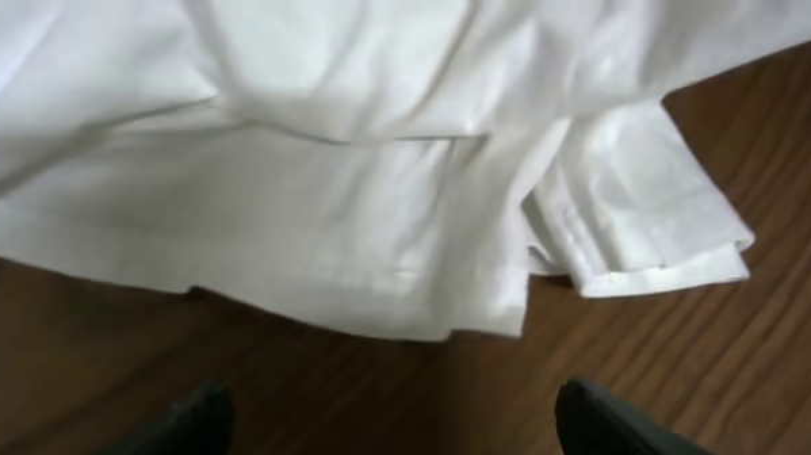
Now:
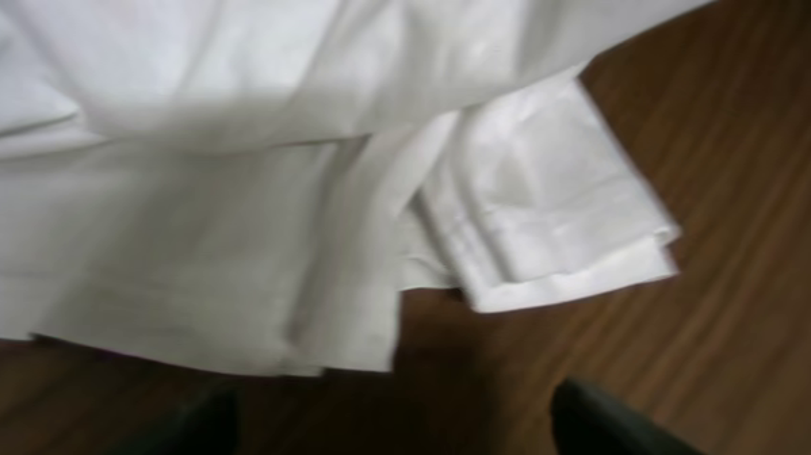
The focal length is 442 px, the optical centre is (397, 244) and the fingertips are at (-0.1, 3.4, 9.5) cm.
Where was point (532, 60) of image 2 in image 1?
[656, 77]
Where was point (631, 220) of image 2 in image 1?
[717, 226]
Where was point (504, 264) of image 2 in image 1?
[612, 255]
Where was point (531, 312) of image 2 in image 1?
[619, 300]
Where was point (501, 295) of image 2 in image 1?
[604, 283]
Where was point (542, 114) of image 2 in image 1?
[634, 129]
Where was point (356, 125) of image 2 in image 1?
[479, 124]
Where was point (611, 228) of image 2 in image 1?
[700, 231]
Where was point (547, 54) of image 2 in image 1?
[672, 72]
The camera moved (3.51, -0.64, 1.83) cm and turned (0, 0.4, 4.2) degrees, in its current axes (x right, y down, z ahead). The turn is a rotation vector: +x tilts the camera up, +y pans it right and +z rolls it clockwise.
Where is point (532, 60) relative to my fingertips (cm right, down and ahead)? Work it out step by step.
Same point in image 1: (656, 77)
Lens distortion: small
Without the rotation = (656, 77) rotated by (0, -0.4, -4.2) degrees = (639, 59)
Parallax in x = 639 − 532 = 107 px
Pixels from centre = 639 − 397 = 242 px
Depth = (focal length × move right − pixels from centre × move ahead) / parallax = (442 × 3.51 − 242 × 1.83) / 107 = (1551.42 − 442.86) / 107 = 1108.56 / 107 = 10.4 cm
Right of the camera = (x − centre x) × depth / focal length = (532 − 397) × 10.4 / 442 = 3.2 cm
Down from the camera = (y − centre y) × depth / focal length = (60 − 244) × 10.4 / 442 = -4.3 cm
From the fingertips = (right, down, depth) − fingertips = (3.2, -4.3, 10.4) − (-0.1, 3.4, 9.5) = (3.3, -7.7, 0.9) cm
Between the fingers? no
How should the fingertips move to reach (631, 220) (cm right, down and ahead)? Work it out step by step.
Same point in image 1: (717, 226)
Lens distortion: small
Without the rotation = (717, 226) rotated by (0, -0.4, -4.2) degrees = (710, 203)
Parallax in x = 710 − 631 = 79 px
Pixels from centre = 710 − 397 = 313 px
Depth = (focal length × move right − pixels from centre × move ahead) / parallax = (442 × 3.51 − 313 × 1.83) / 79 = (1551.42 − 572.79) / 79 = 978.63 / 79 = 12.4 cm
Right of the camera = (x − centre x) × depth / focal length = (631 − 397) × 12.4 / 442 = 6.6 cm
Down from the camera = (y − centre y) × depth / focal length = (220 − 244) × 12.4 / 442 = -0.7 cm
From the fingertips = (right, down, depth) − fingertips = (6.6, -0.7, 12.4) − (-0.1, 3.4, 9.5) = (6.7, -4.1, 2.9) cm
Between the fingers? no
